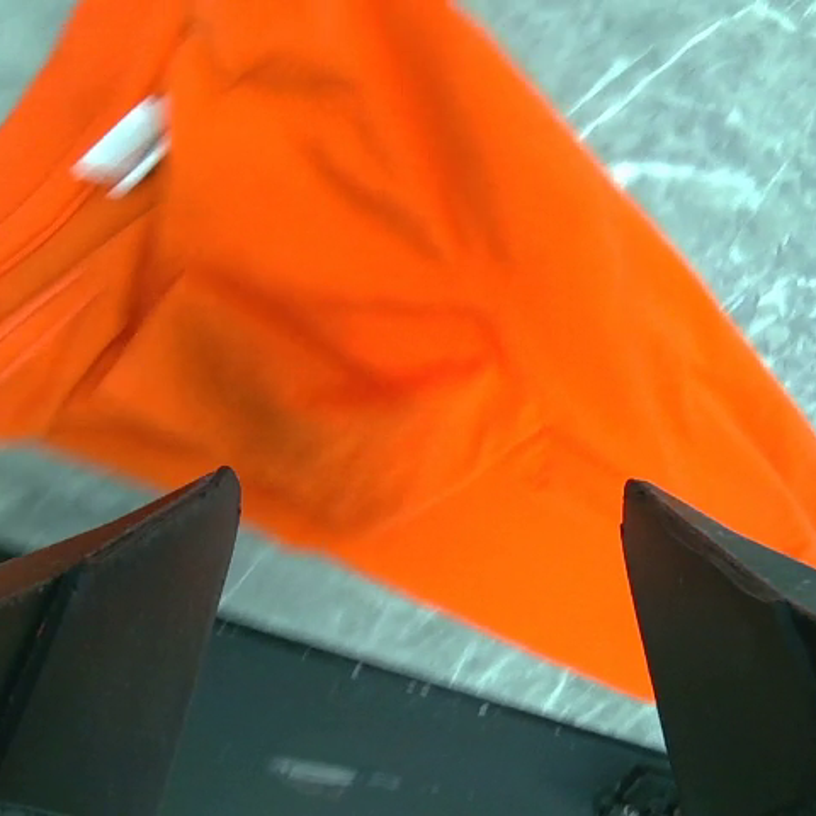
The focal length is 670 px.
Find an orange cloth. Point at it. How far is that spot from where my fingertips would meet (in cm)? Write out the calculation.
Where the fingertips would meet: at (428, 491), depth: about 14.9 cm
Orange cloth: at (379, 296), depth: about 25.8 cm
Ahead = object depth - fingertip depth = 25.8 - 14.9 = 10.9 cm
Right of the fingertips: about -2.3 cm
Down from the fingertips: about -6.3 cm
Total distance = sqrt(ahead^2 + right^2 + down^2) = sqrt(10.9^2 + (-2.3)^2 + (-6.3)^2) = 12.8 cm
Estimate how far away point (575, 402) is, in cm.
30.8
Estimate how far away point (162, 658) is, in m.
0.11
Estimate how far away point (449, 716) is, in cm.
39.4
